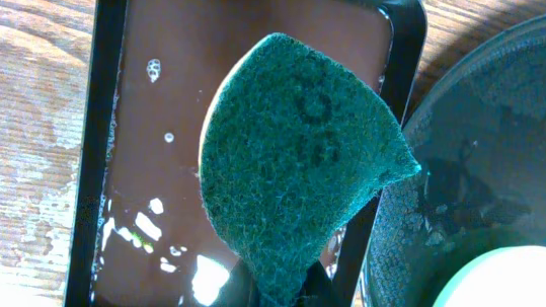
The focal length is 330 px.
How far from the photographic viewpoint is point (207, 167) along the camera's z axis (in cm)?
7.6

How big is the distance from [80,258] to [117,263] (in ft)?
0.090

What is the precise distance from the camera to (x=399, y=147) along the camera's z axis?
84 mm

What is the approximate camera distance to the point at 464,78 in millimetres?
251

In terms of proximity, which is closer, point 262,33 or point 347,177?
point 347,177

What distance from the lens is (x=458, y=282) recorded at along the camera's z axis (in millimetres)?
281

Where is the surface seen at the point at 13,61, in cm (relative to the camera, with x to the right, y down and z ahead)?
(-16.0, -5.7, 20.3)

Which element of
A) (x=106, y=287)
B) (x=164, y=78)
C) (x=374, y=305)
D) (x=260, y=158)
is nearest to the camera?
(x=260, y=158)

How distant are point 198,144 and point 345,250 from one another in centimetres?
13.5

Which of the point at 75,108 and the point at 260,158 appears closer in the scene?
the point at 260,158

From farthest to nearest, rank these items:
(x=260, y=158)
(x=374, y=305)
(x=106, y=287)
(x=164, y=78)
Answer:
(x=374, y=305)
(x=106, y=287)
(x=164, y=78)
(x=260, y=158)

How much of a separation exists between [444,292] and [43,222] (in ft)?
1.057

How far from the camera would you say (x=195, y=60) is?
21.4 centimetres

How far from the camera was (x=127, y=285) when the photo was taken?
0.786 ft

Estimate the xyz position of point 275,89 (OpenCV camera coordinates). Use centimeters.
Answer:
(0.0, -1.5, 7.7)

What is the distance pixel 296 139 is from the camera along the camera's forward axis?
7.5 centimetres

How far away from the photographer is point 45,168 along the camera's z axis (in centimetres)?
22.0

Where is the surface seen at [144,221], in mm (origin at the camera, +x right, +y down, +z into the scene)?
(-90, 47, 232)

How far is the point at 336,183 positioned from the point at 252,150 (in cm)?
2.1

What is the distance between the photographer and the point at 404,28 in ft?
0.720

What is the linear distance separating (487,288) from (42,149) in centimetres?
36.9

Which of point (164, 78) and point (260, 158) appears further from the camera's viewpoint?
point (164, 78)

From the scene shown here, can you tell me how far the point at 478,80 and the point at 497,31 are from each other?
0.137ft
